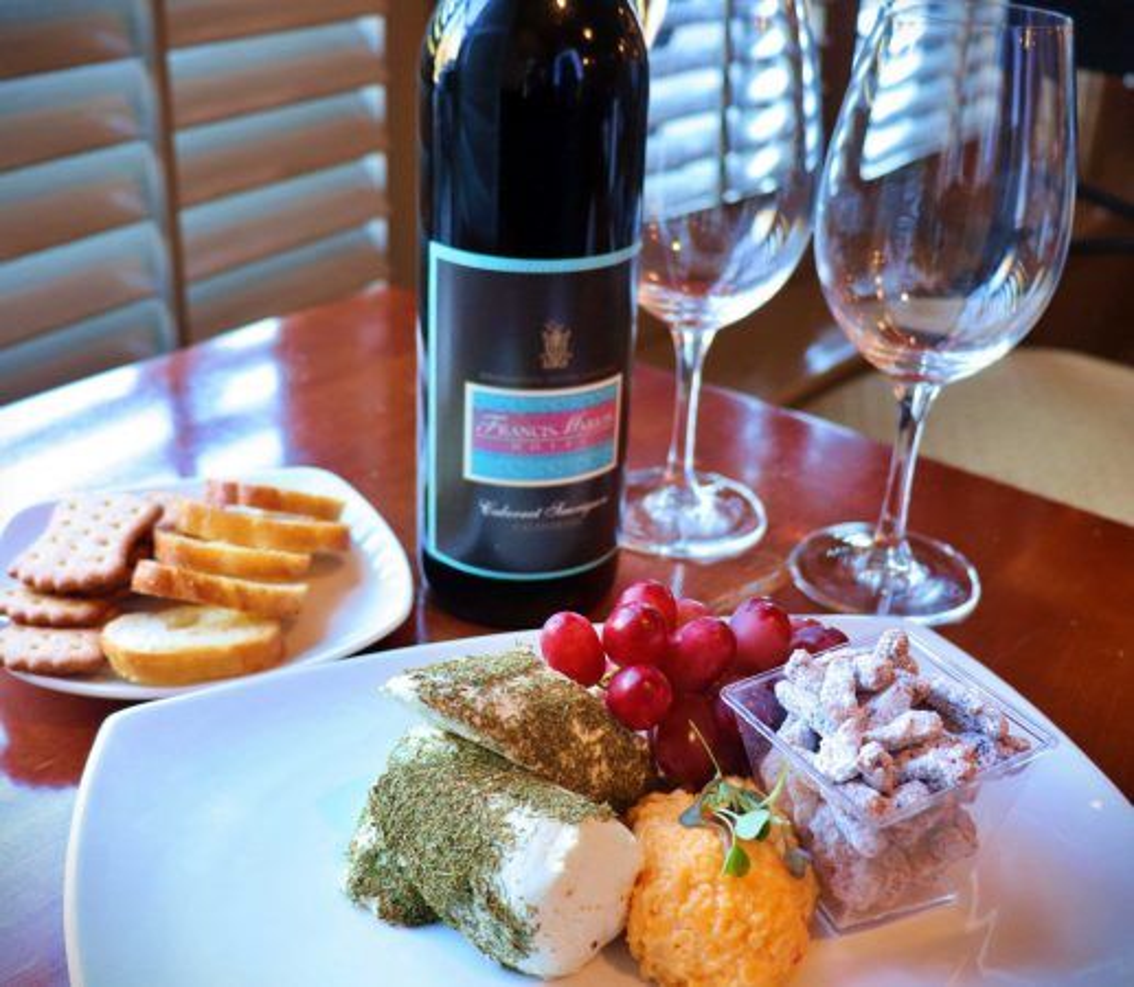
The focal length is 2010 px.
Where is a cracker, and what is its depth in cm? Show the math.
Position in the image: (86, 545)
Endpoints: (23, 582), (156, 505)
Size in pixels = sqrt((156 - 23)**2 + (582 - 505)**2) = 154 px
Physical size ~ 5.2 cm
Depth = focal length * physical size / size in pixels = 2010 * 5.2 / 154 = 67.9 cm
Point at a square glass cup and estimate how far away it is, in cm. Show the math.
Position in the image: (902, 836)
Endpoints: (757, 784), (994, 832)
Size in pixels = sqrt((994 - 757)**2 + (832 - 784)**2) = 242 px
Physical size ~ 6.5 cm
Depth = focal length * physical size / size in pixels = 2010 * 6.5 / 242 = 54.0 cm
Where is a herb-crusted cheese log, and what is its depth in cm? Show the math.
Position in the image: (492, 856)
Endpoints: (369, 801), (626, 913)
Size in pixels = sqrt((626 - 369)**2 + (913 - 801)**2) = 280 px
Physical size ~ 7.3 cm
Depth = focal length * physical size / size in pixels = 2010 * 7.3 / 280 = 52.4 cm
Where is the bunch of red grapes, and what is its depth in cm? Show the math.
Position in the image: (681, 670)
Endpoints: (545, 659), (845, 641)
Size in pixels = sqrt((845 - 545)**2 + (659 - 641)**2) = 301 px
Physical size ~ 8.9 cm
Depth = focal length * physical size / size in pixels = 2010 * 8.9 / 301 = 59.4 cm
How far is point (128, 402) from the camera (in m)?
0.84
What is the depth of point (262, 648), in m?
0.64
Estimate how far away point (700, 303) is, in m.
0.72
